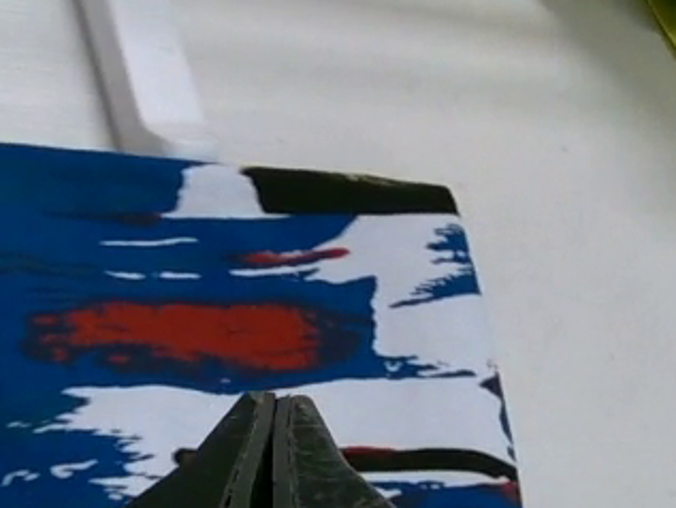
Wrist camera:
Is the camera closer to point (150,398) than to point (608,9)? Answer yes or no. yes
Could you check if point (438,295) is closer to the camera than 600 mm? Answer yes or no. yes
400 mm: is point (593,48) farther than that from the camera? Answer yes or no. yes
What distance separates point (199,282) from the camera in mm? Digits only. 302
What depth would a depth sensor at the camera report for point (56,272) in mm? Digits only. 273
